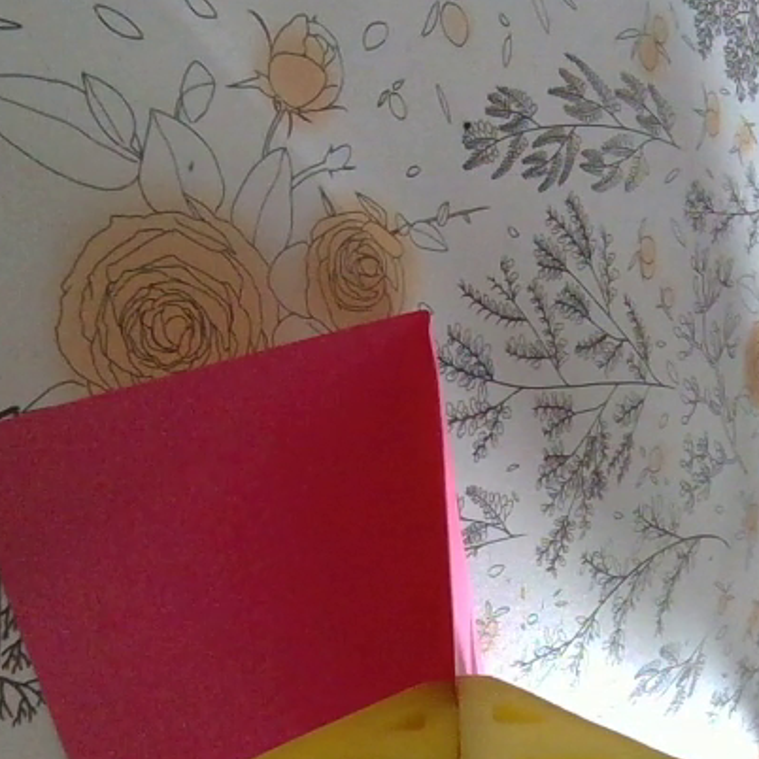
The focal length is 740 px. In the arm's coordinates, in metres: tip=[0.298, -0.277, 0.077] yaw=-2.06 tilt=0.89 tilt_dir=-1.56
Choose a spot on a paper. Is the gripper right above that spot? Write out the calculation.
Paper: at (223, 540)
Where the gripper would land: (266, 643)
Gap right in the picture ≈ -0.006 m
Gap up in the picture ≈ 0.018 m
Picture right, in the arm's axes = (cos(yaw), sin(yaw)) = (cos(-2.06), sin(-2.06)) = (-0.470, -0.883)
Picture up, in the arm's axes = (-sin(yaw), cos(yaw)) = (0.883, -0.470)
Move = gap right · picture right + gap up · picture up = -0.006 · (-0.470, -0.883) + 0.018 · (0.883, -0.470) = (0.019, -0.003) m
Target = tip + move = (0.298, -0.277) + (0.019, -0.003) = (0.317, -0.280) m
Distance to move = √(0.019² + (-0.003)²) = 0.019 m
Lined up (within 0.02 m)? 0.019 < 0.02, so yes
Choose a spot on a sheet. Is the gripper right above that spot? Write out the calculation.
Sheet: at (656, 210)
Where the gripper would land: (266, 643)
Gap right in the picture ≈ 0.157 m
Gap up in the picture ≈ 0.101 m
Picture right, in the arm's axes = (cos(yaw), sin(yaw)) = (cos(-2.06), sin(-2.06)) = (-0.470, -0.883)
Picture up, in the arm's axes = (-sin(yaw), cos(yaw)) = (0.883, -0.470)
Move = gap right · picture right + gap up · picture up = 0.157 · (-0.470, -0.883) + 0.101 · (0.883, -0.470) = (0.015, -0.186) m
Target = tip + move = (0.298, -0.277) + (0.015, -0.186) = (0.313, -0.463) m
Distance to move = √(0.015² + (-0.186)²) = 0.187 m
Lined up (within 0.02 m)? 0.187 ≥ 0.02, so no
